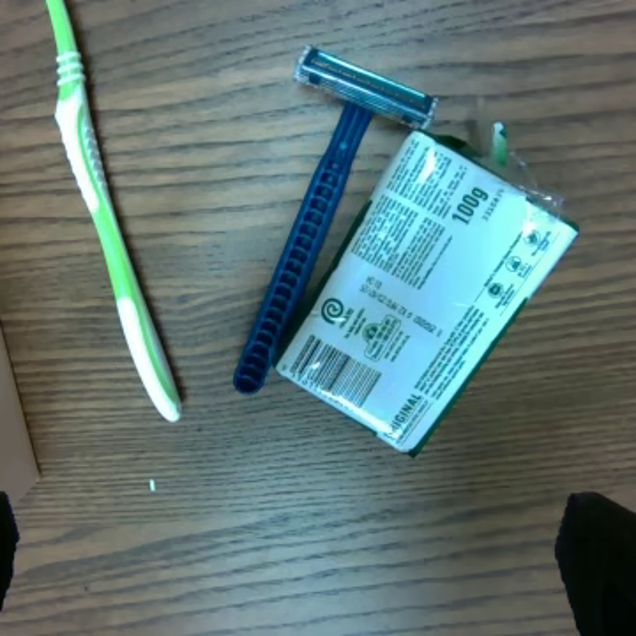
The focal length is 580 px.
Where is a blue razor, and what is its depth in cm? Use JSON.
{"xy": [371, 94], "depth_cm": 17.2}
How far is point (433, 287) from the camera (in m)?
0.170
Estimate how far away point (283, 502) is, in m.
0.223
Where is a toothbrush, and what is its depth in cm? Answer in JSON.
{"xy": [73, 108], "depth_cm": 18.9}
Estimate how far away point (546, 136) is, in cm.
18.3
